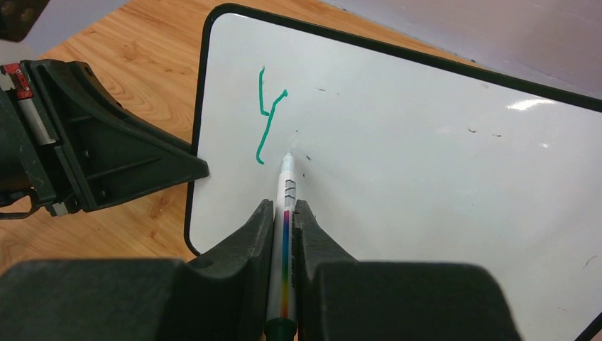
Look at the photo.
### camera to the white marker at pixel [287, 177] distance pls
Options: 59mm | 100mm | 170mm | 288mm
170mm

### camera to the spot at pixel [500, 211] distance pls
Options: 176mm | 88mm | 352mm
176mm

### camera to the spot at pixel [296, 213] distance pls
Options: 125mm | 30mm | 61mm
125mm

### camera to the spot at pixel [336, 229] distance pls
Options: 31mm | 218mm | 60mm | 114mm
218mm

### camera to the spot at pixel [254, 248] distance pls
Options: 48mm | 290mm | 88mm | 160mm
88mm

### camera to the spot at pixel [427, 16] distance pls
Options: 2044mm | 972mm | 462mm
462mm

